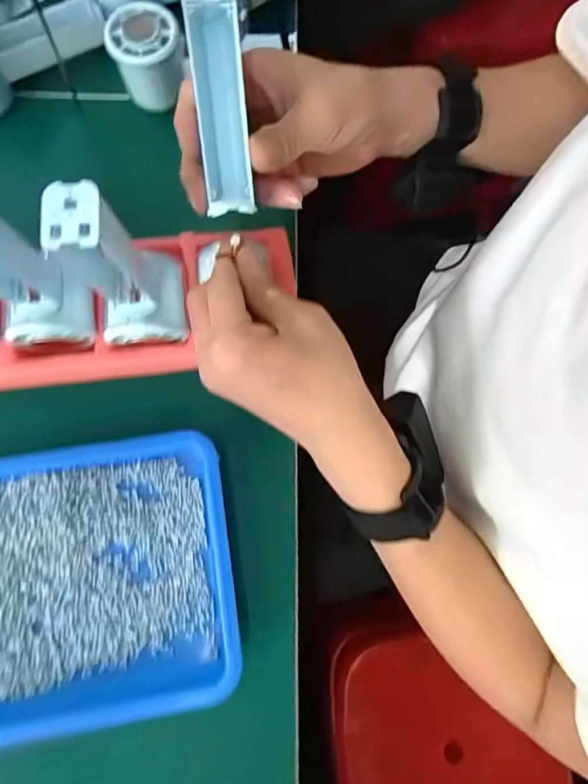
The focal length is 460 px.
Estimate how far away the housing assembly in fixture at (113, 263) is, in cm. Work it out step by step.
Endpoints: (58, 182), (169, 342)
Actual size ≈ 11.3 cm
Size in pixels = √((169 − 58)² + (342 − 182)²) = 195 px
Depth = focal length × actual size ÷ size in pixels = 460 × 11.3 ÷ 195 = 26.7 cm
